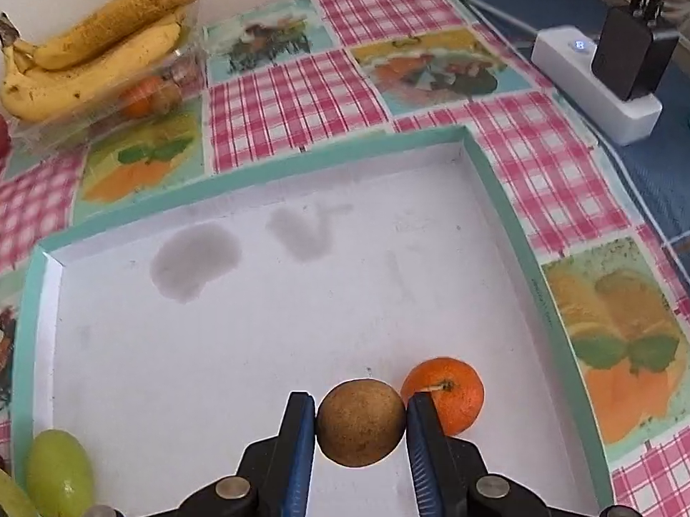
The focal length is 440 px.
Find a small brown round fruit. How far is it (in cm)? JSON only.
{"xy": [359, 425], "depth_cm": 11.0}
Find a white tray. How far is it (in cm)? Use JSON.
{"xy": [367, 254], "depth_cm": 23.3}
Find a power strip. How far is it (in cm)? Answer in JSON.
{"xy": [562, 54], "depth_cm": 26.9}
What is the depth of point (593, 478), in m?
0.158
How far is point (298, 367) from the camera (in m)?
0.210
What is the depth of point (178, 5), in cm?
27.4
